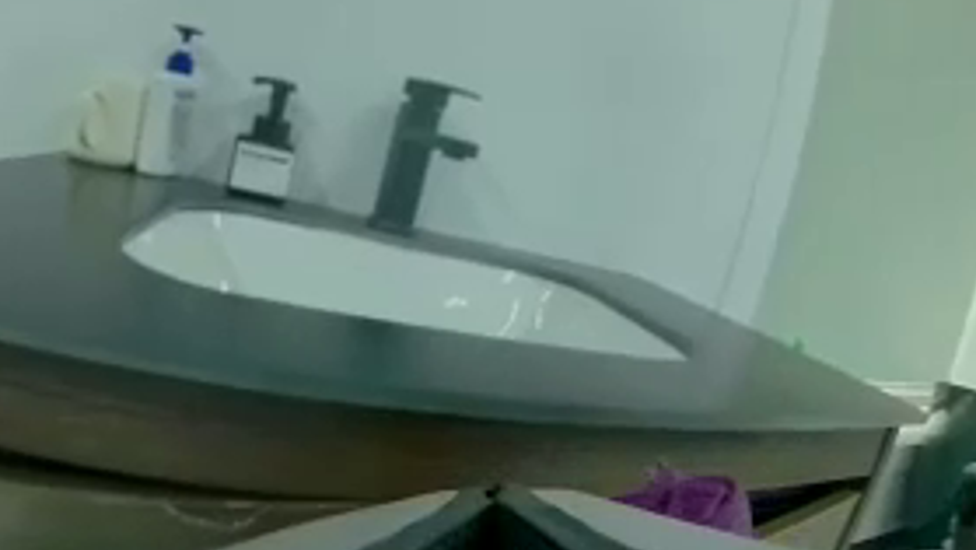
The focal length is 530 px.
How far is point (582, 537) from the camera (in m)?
0.09
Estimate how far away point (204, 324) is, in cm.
23.1
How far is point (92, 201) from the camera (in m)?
0.38
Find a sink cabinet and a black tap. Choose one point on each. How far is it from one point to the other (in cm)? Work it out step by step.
Sink cabinet: pixel (75, 467), depth ≈ 19.1 cm
Black tap: pixel (425, 152), depth ≈ 61.7 cm
Difference across the image ≈ 22.8 cm
Depth difference = 61.7 - 19.1 = 42.6 cm
Straight-line distance = sqrt(difference across the image^2 + depth difference^2) = sqrt(22.8^2 + 42.6^2) = 48.3 cm
